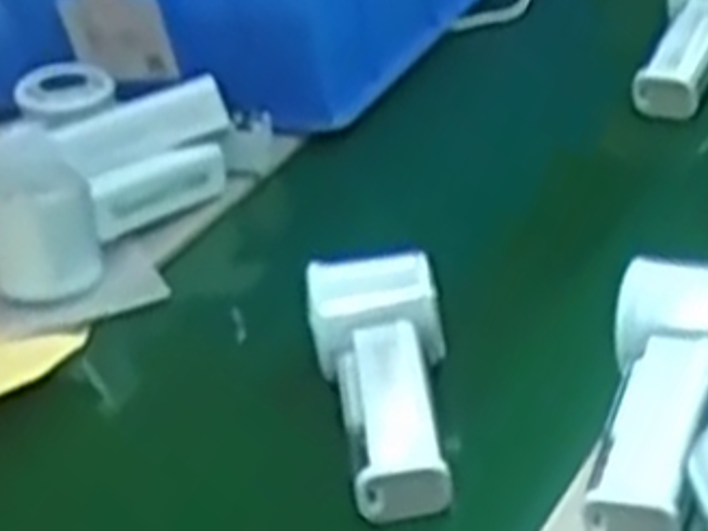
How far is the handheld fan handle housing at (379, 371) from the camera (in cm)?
71.7
